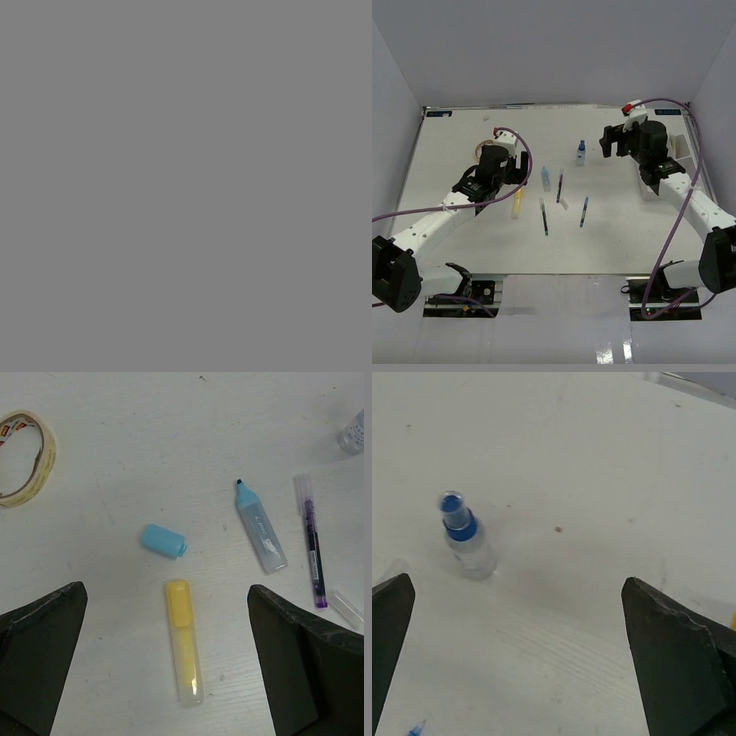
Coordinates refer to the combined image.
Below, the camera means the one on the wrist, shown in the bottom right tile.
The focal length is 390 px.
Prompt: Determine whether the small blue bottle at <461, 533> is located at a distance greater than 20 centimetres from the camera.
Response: Yes.

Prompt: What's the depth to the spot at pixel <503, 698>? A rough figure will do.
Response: 33 centimetres or so.

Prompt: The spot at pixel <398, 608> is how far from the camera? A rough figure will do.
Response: Close to 13 centimetres.

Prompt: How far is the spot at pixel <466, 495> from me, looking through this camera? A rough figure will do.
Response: Somewhere near 39 centimetres.

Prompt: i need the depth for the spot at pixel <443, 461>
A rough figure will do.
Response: The spot at pixel <443, 461> sits about 40 centimetres away.

